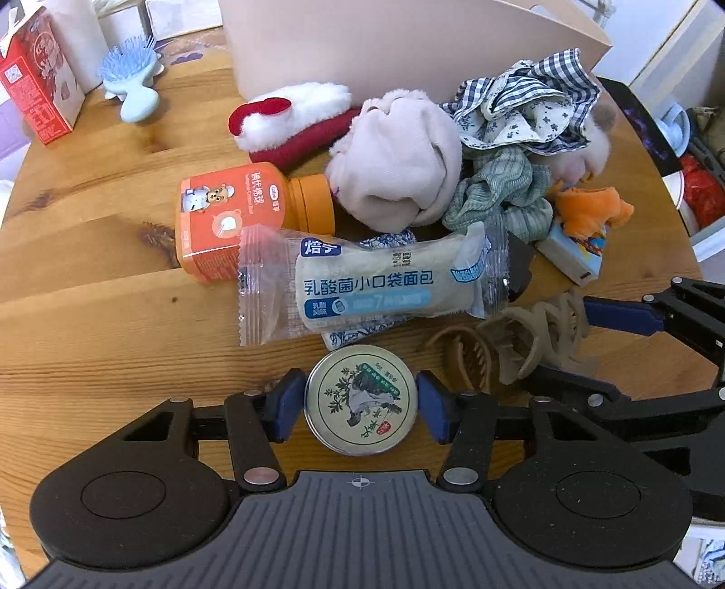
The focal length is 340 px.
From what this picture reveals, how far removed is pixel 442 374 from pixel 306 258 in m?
0.100

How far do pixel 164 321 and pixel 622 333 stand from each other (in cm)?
33.9

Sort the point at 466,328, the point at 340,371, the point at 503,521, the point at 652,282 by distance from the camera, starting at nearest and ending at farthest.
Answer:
the point at 503,521 → the point at 340,371 → the point at 466,328 → the point at 652,282

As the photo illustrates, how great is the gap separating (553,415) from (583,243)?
170 millimetres

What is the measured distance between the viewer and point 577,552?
1.55 inches

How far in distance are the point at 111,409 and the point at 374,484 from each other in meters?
0.174

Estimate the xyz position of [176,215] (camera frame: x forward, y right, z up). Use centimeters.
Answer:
(14.9, -9.9, 5.4)

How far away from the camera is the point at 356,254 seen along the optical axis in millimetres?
154

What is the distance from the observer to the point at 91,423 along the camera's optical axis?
0.146m

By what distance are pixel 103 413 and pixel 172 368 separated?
5.7 centimetres

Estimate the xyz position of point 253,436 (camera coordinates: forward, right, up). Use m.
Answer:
(0.081, -0.030, -0.030)

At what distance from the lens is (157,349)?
0.165 m

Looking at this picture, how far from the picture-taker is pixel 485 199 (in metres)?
0.162

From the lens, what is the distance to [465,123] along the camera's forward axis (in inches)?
6.73

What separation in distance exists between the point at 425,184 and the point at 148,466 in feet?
0.519

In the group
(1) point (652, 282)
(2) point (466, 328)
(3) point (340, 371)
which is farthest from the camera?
(1) point (652, 282)

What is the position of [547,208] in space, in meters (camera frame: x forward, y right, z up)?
(0.180, 0.109, 0.069)

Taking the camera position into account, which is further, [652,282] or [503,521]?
[652,282]

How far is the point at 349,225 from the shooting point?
0.660 ft

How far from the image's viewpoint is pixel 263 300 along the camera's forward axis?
0.153 m

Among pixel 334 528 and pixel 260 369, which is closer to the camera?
pixel 334 528

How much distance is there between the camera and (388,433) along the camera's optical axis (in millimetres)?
140

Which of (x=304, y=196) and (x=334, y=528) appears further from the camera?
(x=304, y=196)
